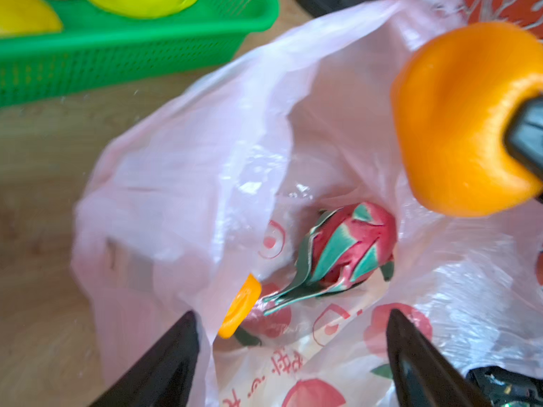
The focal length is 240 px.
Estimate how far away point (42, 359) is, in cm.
17.7
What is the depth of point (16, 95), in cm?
20.4
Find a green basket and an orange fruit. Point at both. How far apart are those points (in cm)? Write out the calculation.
Green basket: pixel (117, 55), depth ≈ 21.6 cm
Orange fruit: pixel (462, 86), depth ≈ 8.4 cm
Gap across the image ≈ 23.2 cm
Depth gap = 21.6 − 8.4 = 13.2 cm
Total distance = √(gap across the image² + depth gap²) = √(23.2² + 13.2²) = 26.7 cm
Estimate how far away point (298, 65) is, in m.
0.125
